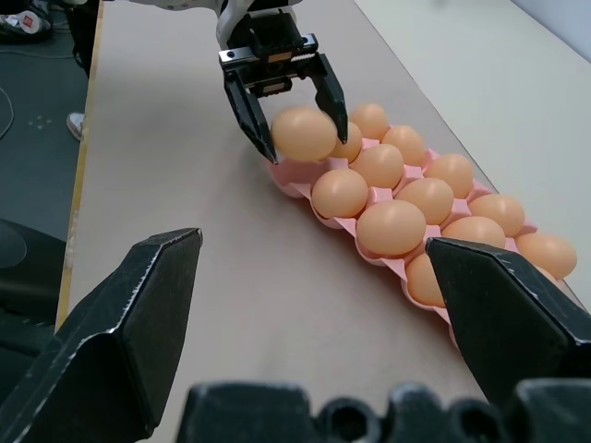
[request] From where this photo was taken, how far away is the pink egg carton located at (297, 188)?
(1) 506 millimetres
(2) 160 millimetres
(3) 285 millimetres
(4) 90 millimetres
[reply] 3
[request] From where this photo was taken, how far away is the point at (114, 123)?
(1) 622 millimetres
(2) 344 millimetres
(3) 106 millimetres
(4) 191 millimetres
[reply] 2
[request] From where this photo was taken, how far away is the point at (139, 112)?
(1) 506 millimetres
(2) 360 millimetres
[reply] 2
